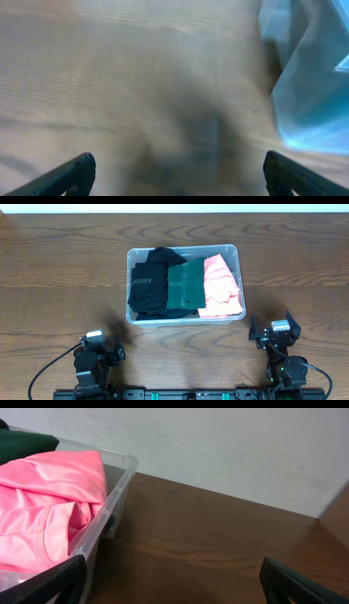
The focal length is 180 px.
Along its own axes, the gripper should go toward the container @ (311, 82) by 10.4 centimetres to the right and 2.5 centimetres up.
The container @ (311, 82) has a depth from the camera of 13.4 centimetres.
